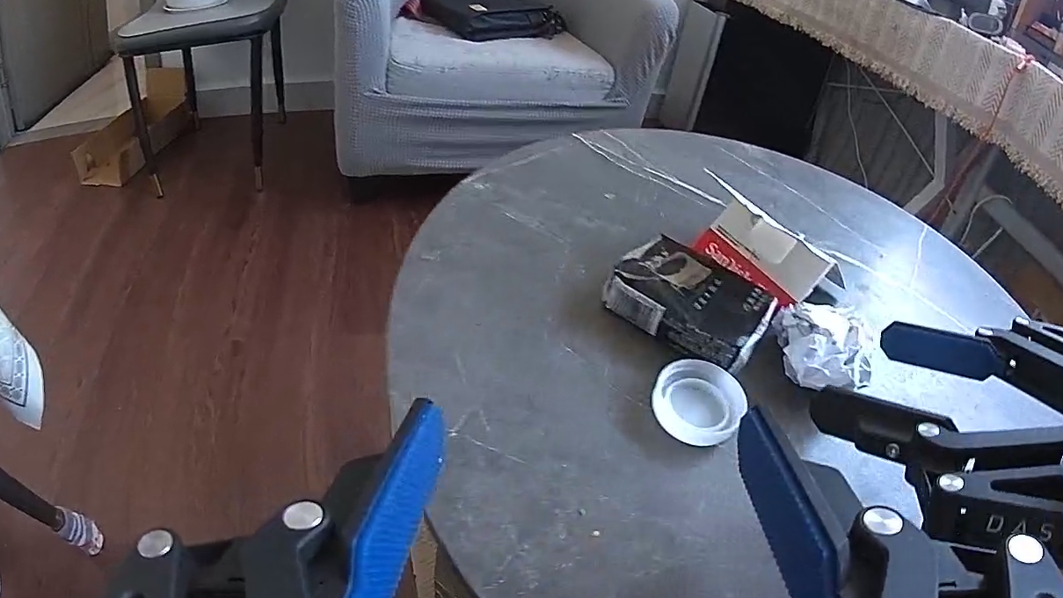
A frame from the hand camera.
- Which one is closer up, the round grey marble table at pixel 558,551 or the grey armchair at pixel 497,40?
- the round grey marble table
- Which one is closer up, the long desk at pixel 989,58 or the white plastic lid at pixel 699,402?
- the white plastic lid
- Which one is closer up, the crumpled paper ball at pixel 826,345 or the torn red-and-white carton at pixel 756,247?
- the crumpled paper ball
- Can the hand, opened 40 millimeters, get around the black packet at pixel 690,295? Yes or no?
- no
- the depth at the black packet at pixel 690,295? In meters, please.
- 0.257 meters
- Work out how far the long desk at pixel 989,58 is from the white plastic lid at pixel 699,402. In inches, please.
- 38.0 inches
